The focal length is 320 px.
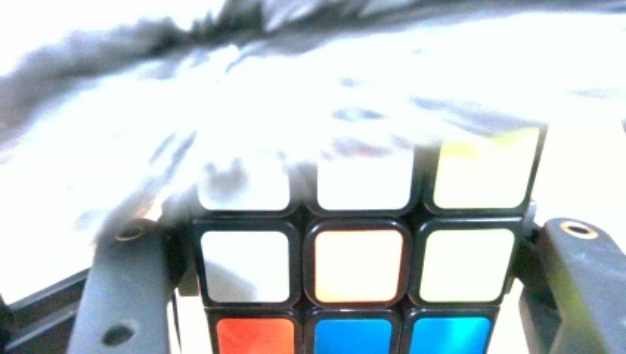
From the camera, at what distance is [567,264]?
0.202ft

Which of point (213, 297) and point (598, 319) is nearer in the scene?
point (598, 319)

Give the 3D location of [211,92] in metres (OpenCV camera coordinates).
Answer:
(-0.021, -0.018, 0.067)

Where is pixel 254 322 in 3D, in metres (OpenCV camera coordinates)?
(-0.014, 0.035, 0.078)

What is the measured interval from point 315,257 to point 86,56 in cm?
6.4

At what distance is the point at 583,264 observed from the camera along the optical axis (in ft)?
0.201

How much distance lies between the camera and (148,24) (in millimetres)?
65

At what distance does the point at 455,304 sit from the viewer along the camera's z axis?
76mm

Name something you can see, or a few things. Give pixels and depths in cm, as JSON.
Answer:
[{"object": "puzzle cube", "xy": [358, 261], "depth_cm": 7.3}]

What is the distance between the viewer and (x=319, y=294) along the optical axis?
0.247 feet

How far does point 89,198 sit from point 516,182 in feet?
0.304

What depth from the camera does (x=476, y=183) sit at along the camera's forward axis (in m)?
0.068

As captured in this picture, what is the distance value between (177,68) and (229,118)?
0.59 inches

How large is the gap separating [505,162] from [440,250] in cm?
2.3

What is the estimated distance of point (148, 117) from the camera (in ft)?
0.220

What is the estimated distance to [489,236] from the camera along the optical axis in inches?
2.80

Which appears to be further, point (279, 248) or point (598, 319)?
point (279, 248)
